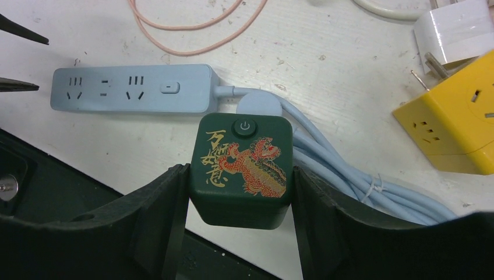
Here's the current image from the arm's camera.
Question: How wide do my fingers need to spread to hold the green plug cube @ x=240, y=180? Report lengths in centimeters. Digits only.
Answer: 5.4

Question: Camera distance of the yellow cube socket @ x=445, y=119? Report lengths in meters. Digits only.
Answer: 0.149

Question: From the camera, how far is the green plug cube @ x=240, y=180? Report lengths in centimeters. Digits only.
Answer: 12.9

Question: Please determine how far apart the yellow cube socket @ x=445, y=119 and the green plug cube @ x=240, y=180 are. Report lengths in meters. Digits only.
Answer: 0.128

